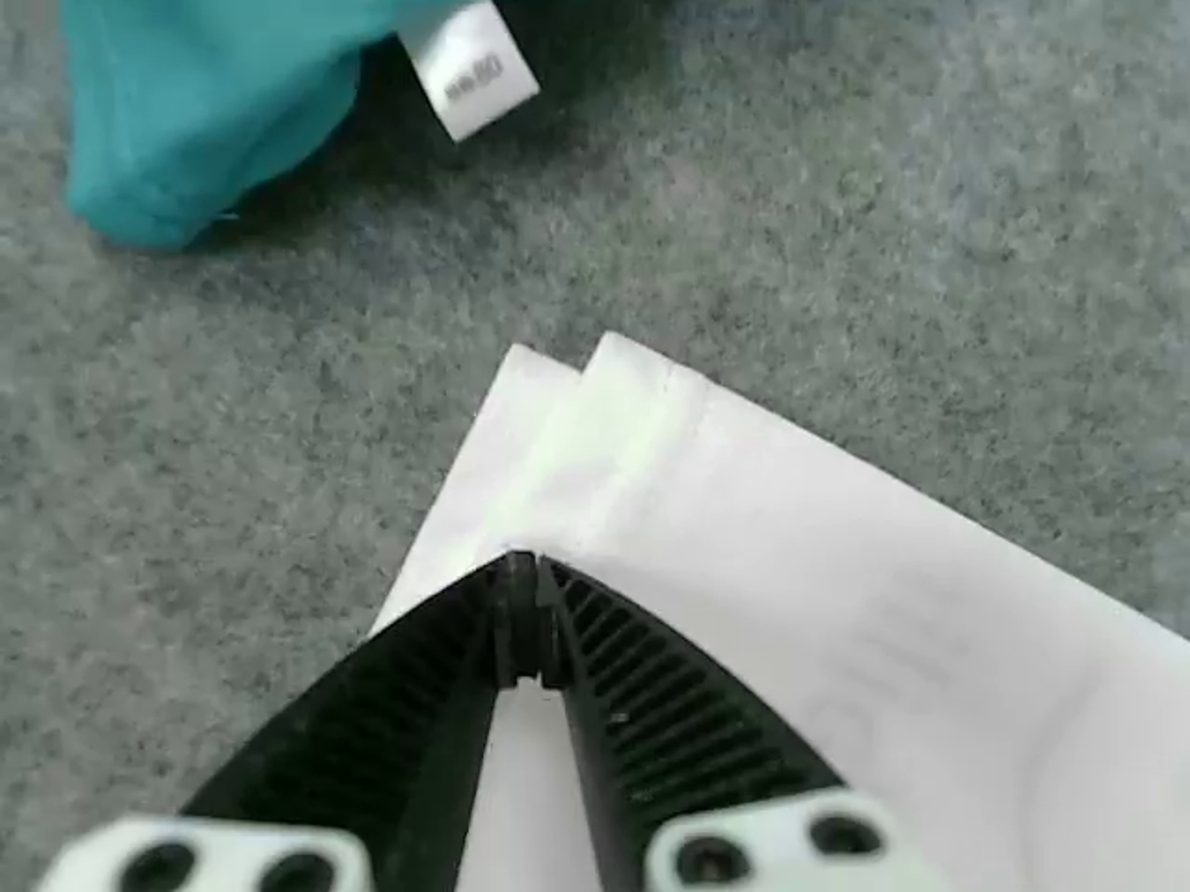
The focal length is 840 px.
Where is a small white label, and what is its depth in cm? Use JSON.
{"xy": [463, 73], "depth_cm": 11.1}
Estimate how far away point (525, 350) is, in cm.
14.1
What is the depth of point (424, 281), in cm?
14.1
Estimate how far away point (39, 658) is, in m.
0.130
